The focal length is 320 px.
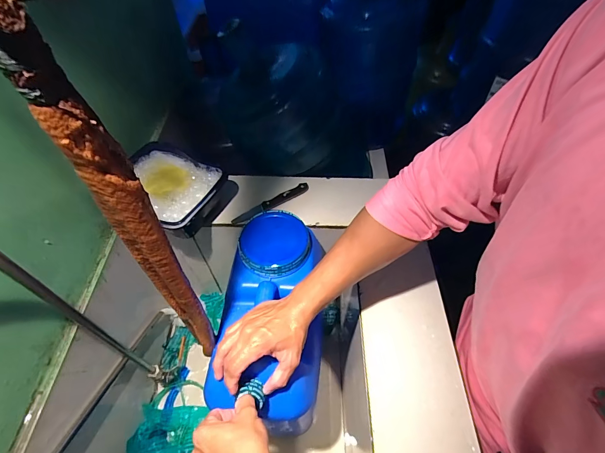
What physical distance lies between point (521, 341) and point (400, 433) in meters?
0.245

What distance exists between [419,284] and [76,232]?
590mm

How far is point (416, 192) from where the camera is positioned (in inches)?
14.83

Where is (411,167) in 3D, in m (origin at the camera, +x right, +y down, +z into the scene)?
(0.131, -0.071, 0.386)

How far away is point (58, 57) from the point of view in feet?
2.126

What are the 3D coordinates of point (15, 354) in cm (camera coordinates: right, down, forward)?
(-39.1, 17.5, 44.0)

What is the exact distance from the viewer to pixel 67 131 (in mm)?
203

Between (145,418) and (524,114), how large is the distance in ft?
2.930

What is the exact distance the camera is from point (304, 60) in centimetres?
69.1

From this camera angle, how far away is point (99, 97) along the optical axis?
73.8cm

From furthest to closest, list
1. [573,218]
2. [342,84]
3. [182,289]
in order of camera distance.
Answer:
[342,84], [182,289], [573,218]

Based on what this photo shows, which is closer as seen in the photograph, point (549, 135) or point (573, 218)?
point (573, 218)

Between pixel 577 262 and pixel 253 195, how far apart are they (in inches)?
21.98

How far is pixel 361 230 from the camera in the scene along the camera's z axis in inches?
16.34

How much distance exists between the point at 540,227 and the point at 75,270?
0.647 m

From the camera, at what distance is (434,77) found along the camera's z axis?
115.9 cm

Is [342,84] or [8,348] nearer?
[8,348]

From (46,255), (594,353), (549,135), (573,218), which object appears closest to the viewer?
(594,353)

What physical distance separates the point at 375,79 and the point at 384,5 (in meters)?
0.187

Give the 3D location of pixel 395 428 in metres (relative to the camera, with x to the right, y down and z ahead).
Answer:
(0.129, 0.280, 0.446)

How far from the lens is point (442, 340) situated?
51.1 cm

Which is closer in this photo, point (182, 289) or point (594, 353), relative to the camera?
point (594, 353)

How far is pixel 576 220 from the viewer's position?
220 mm
